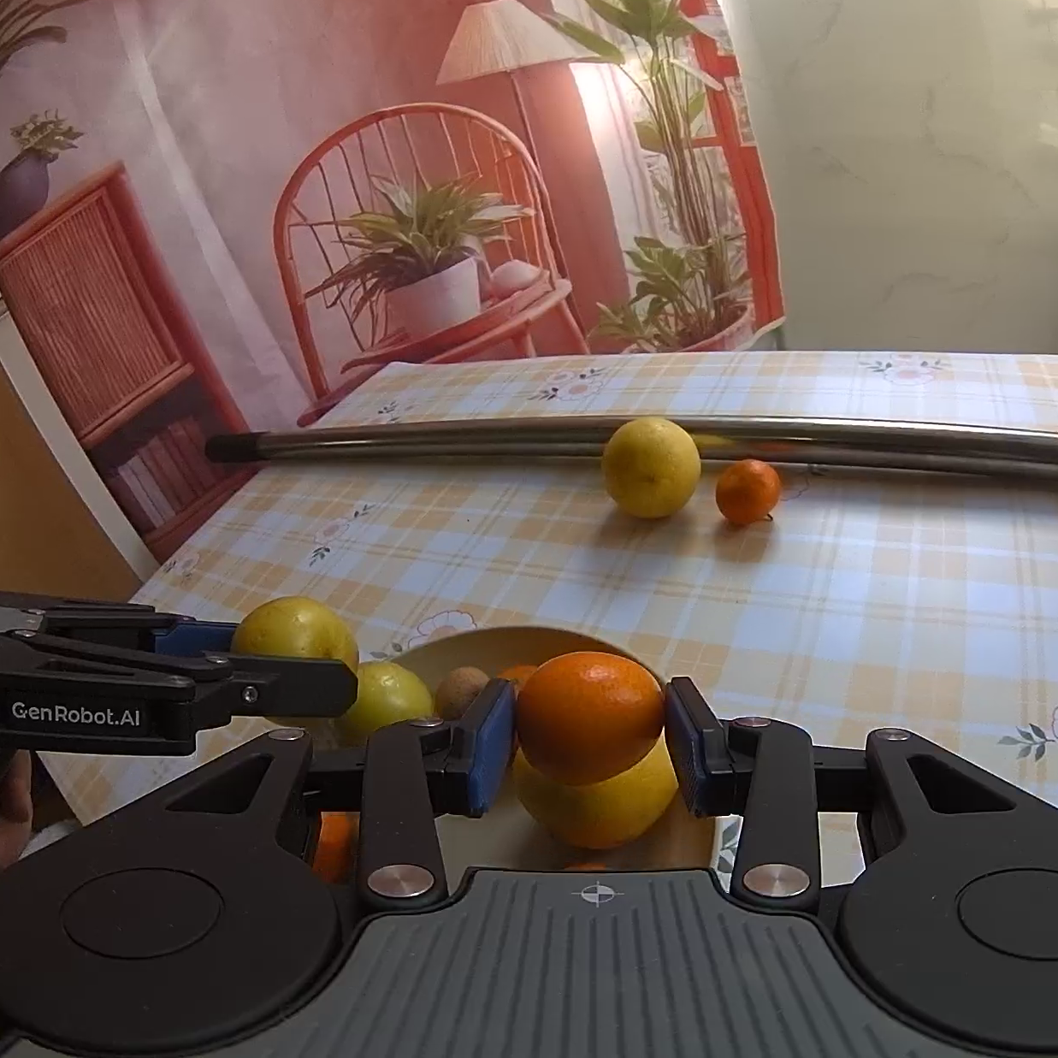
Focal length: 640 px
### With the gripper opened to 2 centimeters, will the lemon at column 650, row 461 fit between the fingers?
no

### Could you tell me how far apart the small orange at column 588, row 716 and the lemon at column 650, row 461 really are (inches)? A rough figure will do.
9

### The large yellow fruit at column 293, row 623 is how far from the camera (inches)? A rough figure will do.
8

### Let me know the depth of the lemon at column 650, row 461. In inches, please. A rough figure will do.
13

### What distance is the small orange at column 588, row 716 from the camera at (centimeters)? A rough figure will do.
13

